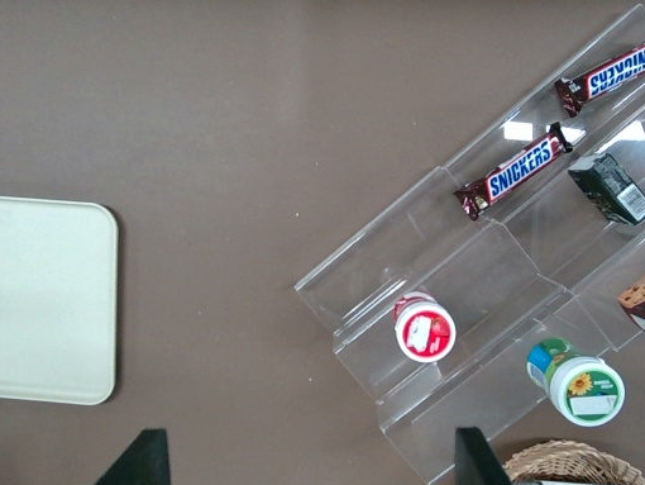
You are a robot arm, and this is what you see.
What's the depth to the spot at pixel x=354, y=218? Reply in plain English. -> Close to 23.8 inches.
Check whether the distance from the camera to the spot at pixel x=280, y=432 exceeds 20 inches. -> yes
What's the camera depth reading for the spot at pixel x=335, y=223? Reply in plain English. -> The camera is 23.9 inches from the spot at pixel x=335, y=223.
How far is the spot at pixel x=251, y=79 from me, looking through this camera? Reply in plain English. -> Approximately 23.7 inches.
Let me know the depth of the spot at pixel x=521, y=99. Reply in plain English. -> I'd say 22.6 inches.
